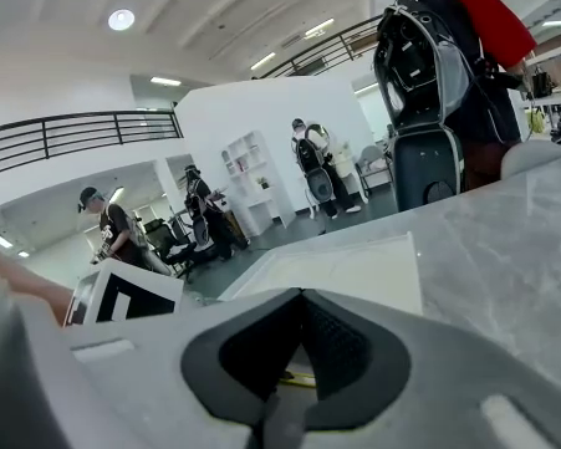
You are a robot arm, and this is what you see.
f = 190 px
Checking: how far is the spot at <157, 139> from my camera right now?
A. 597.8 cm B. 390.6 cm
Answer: B. 390.6 cm
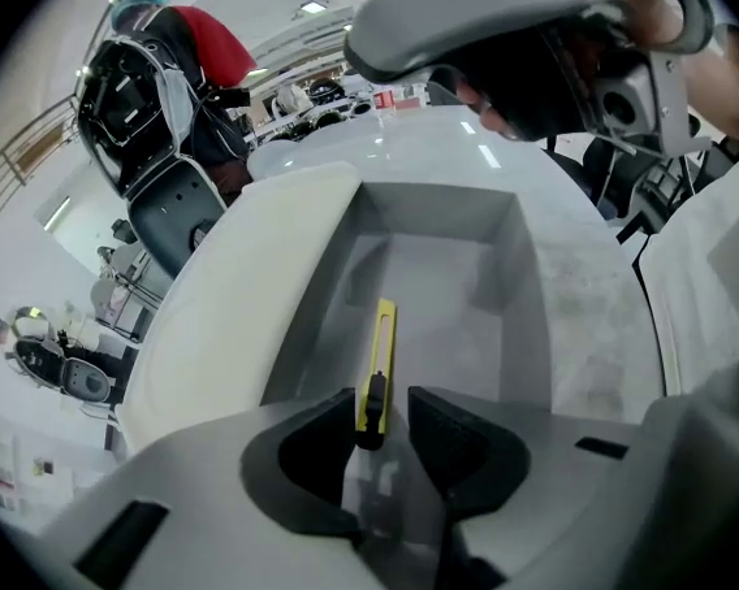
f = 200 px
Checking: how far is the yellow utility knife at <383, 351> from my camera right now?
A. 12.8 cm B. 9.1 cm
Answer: A. 12.8 cm
